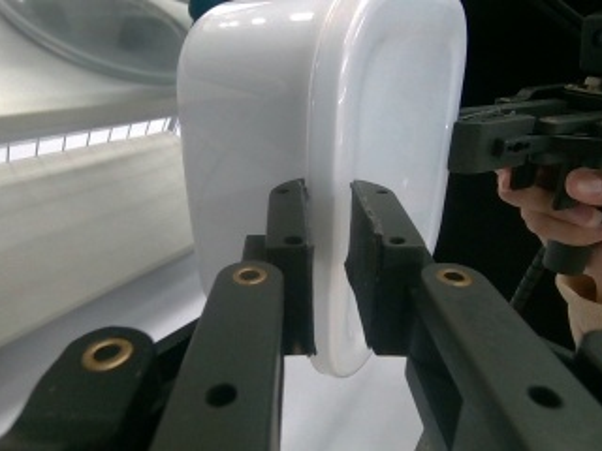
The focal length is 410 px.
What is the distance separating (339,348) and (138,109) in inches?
6.13

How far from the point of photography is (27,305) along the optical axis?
292 mm

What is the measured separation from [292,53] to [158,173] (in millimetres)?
362

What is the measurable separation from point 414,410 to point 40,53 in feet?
1.434

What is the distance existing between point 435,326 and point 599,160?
154mm

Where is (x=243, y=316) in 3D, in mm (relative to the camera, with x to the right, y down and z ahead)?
(-9, 14, 63)

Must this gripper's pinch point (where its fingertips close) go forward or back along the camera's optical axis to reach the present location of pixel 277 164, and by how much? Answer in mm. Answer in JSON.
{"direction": "forward", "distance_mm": 20}

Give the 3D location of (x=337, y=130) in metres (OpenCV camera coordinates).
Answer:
(0.010, -0.026, 0.113)

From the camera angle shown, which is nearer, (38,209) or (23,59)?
(23,59)

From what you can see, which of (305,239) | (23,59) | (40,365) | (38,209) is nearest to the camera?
(305,239)

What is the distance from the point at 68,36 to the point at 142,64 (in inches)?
1.37

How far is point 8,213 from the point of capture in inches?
12.99

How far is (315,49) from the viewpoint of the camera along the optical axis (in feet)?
0.371

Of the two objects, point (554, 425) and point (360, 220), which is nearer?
point (554, 425)

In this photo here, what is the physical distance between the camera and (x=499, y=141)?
17.8 cm

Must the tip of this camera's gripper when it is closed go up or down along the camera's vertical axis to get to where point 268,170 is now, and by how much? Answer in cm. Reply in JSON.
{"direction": "up", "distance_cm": 2.5}

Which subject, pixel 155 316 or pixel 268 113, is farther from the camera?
pixel 155 316

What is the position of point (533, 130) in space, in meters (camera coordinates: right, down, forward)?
(0.106, -0.043, 0.184)

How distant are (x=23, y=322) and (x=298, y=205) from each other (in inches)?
10.96

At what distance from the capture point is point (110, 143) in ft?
1.441

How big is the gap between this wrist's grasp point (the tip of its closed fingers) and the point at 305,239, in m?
0.032

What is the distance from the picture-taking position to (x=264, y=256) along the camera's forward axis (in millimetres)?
89

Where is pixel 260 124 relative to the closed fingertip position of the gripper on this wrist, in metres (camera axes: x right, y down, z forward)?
(-0.023, -0.039, 0.018)

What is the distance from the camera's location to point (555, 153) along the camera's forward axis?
0.596 ft

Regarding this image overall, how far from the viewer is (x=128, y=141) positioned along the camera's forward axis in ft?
1.497

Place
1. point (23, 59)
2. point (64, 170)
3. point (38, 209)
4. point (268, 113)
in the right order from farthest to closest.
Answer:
point (64, 170), point (38, 209), point (23, 59), point (268, 113)

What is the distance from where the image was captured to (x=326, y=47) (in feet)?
0.358
